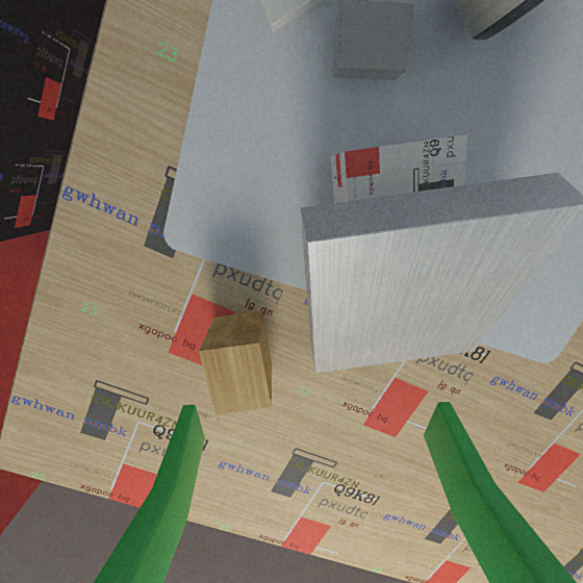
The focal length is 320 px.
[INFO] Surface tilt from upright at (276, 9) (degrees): 90
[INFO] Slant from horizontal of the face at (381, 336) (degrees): 33
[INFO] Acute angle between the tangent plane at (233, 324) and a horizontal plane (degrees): 90
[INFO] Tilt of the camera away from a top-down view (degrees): 20
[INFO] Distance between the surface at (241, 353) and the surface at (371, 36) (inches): 7
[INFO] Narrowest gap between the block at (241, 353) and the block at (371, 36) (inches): 6
